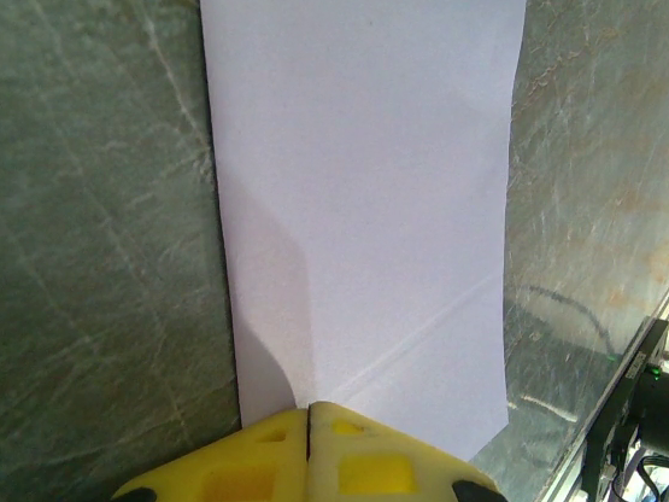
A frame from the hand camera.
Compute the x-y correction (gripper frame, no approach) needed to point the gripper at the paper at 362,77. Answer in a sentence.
It's 0.8 centimetres right and 6.3 centimetres up in the gripper's frame.
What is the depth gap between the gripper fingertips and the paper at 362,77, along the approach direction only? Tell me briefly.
Around 2.3 centimetres to go.
